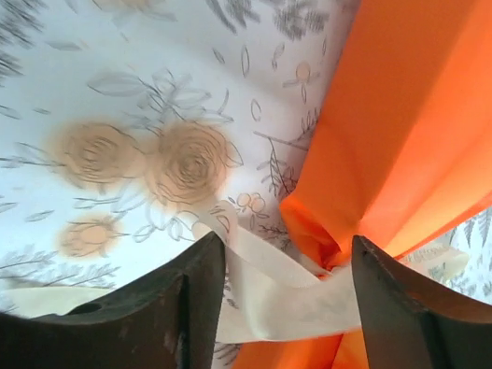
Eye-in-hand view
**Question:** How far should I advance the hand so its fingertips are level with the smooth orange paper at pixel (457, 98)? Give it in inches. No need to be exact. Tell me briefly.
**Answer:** 2 inches ahead.

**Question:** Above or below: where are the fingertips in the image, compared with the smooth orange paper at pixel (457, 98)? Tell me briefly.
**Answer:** The fingertips appear below the smooth orange paper at pixel (457, 98) in the image.

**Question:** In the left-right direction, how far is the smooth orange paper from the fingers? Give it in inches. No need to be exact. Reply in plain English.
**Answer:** Roughly 3 inches to the right for the smooth orange paper.

